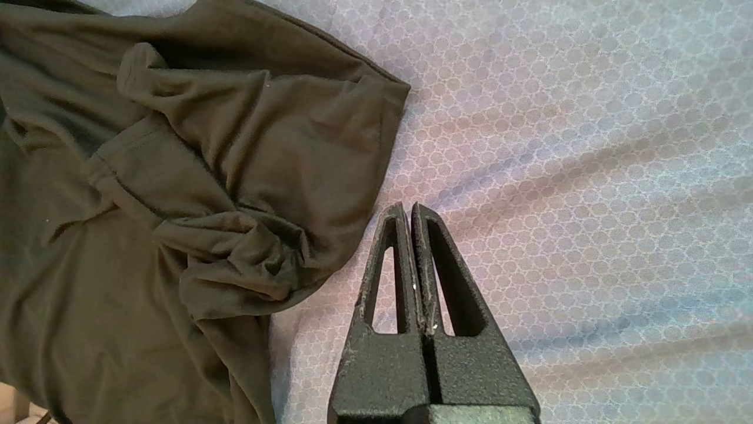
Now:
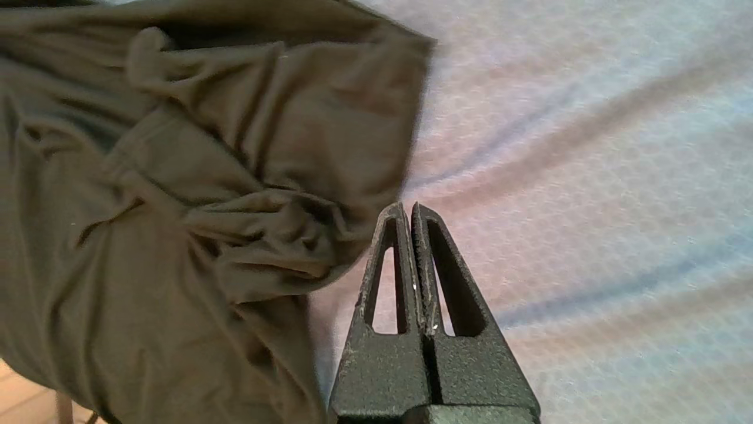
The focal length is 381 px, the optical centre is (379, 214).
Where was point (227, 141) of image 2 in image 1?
[206, 159]
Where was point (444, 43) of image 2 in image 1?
[418, 90]
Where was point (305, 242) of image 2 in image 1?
[267, 266]
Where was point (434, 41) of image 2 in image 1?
[409, 87]
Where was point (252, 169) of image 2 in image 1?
[227, 188]
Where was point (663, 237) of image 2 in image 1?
[606, 293]
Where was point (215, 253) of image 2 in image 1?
[184, 265]
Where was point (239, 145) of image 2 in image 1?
[218, 164]
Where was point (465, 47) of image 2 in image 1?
[437, 96]
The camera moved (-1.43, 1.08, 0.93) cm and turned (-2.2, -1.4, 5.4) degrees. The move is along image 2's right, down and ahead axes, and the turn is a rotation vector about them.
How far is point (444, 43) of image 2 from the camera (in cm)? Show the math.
Same point in image 1: (418, 90)
Lens distortion: small
Without the rotation = (418, 90) rotated by (2.2, 1.4, -5.4) degrees = (415, 70)
Shift in x = 415 − 444 = -29 px
Pixels from centre = 415 − 379 = 36 px
Depth = (focal length × move right − pixels from centre × move ahead) ÷ shift = (381 × (-1.43) − 36 × 0.93) ÷ (-29) = (-544.83 − 33.48) ÷ (-29) = -578.31 ÷ (-29) = 19.9 cm
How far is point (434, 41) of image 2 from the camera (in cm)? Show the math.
Same point in image 1: (409, 87)
Lens distortion: small
Without the rotation = (409, 87) rotated by (2.2, 1.4, -5.4) degrees = (406, 68)
Shift in x = 406 − 434 = -28 px
Pixels from centre = 406 − 379 = 27 px
Depth = (focal length × move right − pixels from centre × move ahead) ÷ shift = (381 × (-1.43) − 27 × 0.93) ÷ (-28) = (-544.83 − 25.11) ÷ (-28) = -569.94 ÷ (-28) = 20.4 cm
